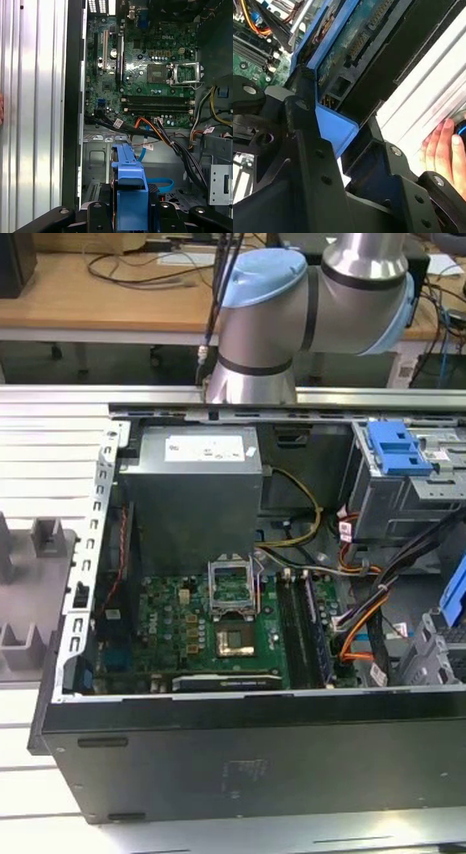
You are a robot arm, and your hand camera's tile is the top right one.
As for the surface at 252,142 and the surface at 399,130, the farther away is the surface at 399,130.
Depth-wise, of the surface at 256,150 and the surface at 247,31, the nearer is the surface at 256,150.
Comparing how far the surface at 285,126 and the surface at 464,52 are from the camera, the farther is the surface at 464,52.
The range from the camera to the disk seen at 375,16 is 11.7 centimetres.
